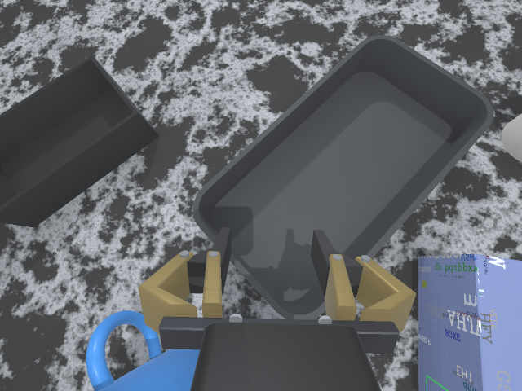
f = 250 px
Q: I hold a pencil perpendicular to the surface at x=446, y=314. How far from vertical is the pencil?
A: 90°.
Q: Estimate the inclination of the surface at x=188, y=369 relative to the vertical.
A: 4°.
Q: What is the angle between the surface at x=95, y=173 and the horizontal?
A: 90°.
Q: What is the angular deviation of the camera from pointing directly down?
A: 16°.
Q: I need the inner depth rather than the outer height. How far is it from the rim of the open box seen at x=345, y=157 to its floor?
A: 0.044 m.
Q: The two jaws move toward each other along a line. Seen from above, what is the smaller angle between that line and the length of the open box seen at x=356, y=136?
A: 46°.
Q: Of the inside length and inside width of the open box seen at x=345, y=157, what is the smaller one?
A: 0.134 m.
